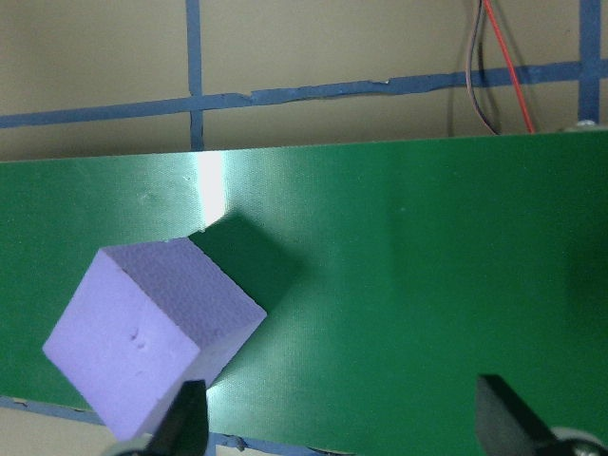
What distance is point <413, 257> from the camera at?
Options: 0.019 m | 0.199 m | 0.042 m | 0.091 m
0.199 m
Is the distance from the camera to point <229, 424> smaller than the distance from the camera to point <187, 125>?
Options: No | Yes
Yes
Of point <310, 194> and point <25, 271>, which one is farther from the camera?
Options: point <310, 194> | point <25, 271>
point <25, 271>
